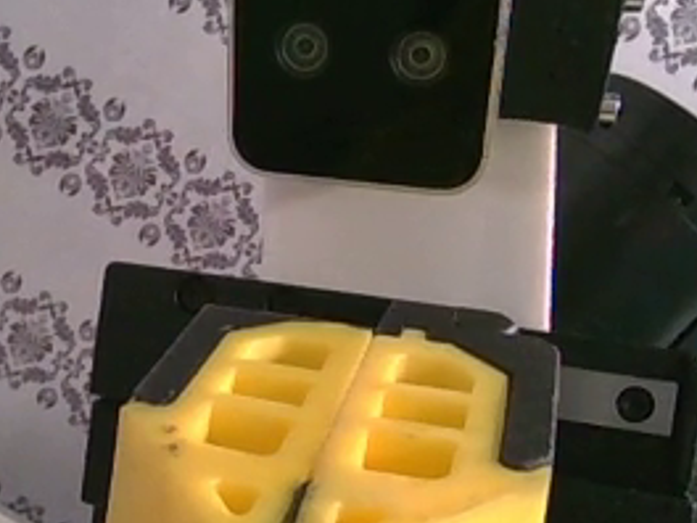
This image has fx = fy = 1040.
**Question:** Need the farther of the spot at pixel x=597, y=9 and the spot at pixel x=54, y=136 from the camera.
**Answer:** The spot at pixel x=54, y=136

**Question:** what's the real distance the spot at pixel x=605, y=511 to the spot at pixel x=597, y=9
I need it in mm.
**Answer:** 77 mm

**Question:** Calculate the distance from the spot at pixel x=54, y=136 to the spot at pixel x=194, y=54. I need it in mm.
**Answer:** 103 mm

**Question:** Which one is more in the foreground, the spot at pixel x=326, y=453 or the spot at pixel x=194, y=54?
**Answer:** The spot at pixel x=326, y=453

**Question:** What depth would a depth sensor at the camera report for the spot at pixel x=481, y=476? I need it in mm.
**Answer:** 114 mm

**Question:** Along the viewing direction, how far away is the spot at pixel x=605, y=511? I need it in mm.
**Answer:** 168 mm

